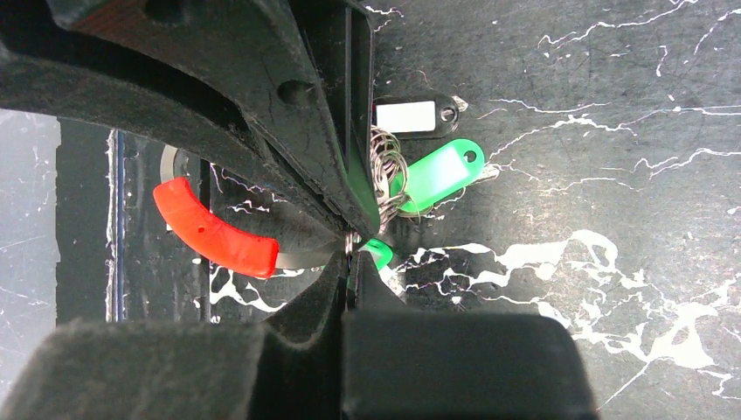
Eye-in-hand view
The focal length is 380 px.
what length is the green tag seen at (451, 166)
0.041 m

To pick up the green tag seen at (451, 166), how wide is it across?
0.022 m

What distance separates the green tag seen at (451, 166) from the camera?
0.182 m

